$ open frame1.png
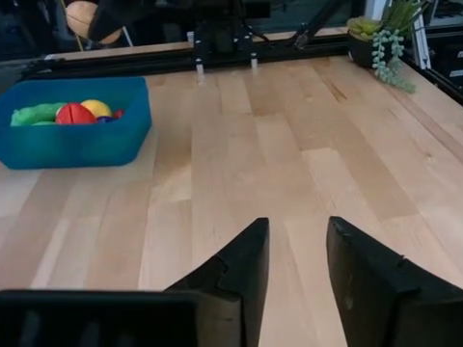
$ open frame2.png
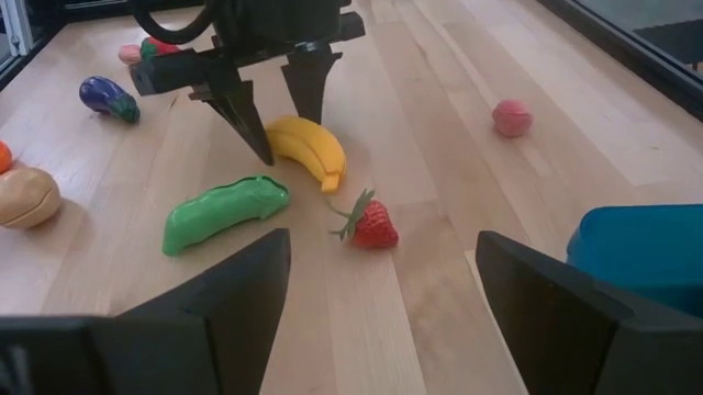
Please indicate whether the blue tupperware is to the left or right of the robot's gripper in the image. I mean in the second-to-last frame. left
